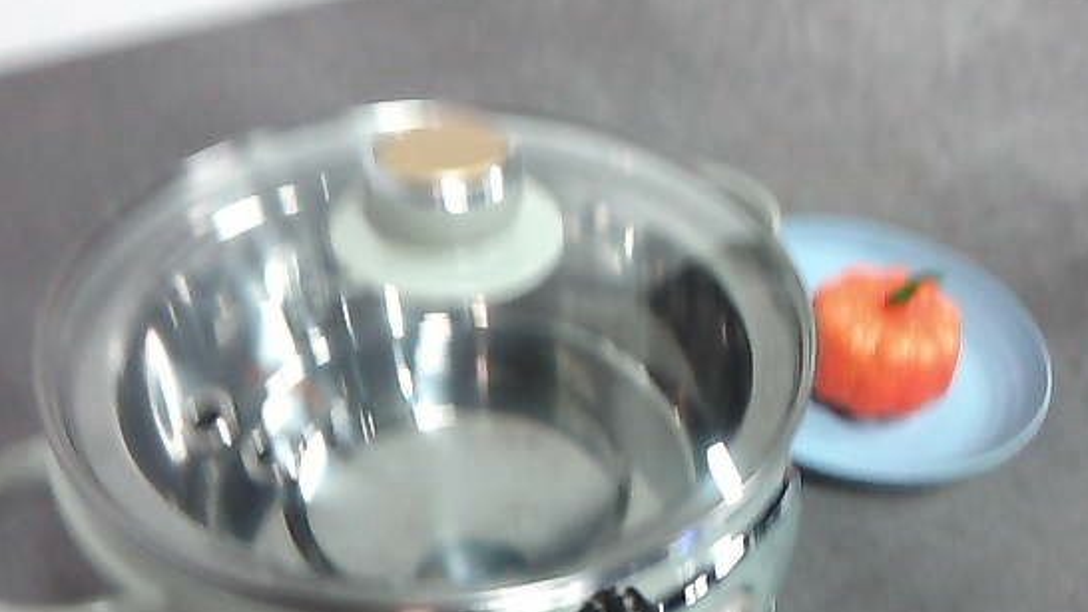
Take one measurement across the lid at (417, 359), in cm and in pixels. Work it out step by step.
Physical size ~ 22.9 cm
Opposite edges: (41, 331), (806, 388)
Size in pixels = sqrt((806 - 41)**2 + (388 - 331)**2) = 767 px
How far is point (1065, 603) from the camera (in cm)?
39.5
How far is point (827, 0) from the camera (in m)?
0.770
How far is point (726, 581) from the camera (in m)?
0.247
